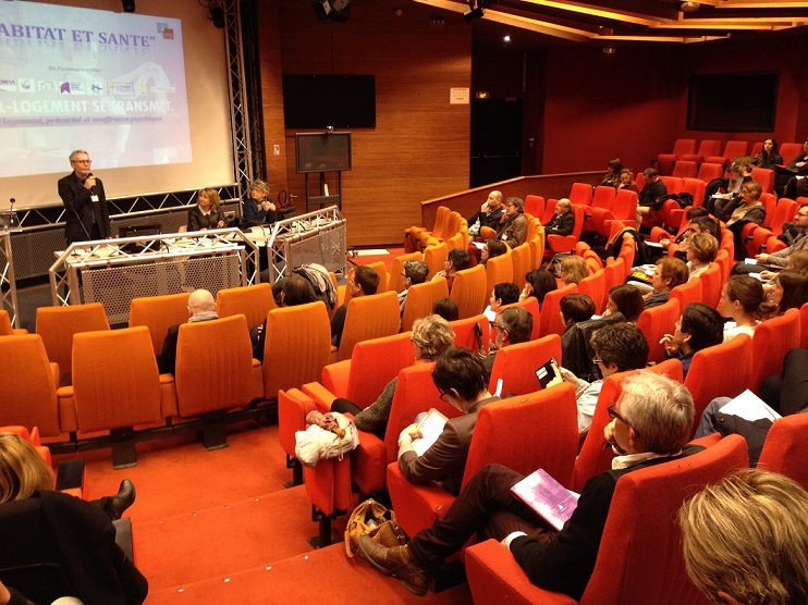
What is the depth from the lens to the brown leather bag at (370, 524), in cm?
284.0
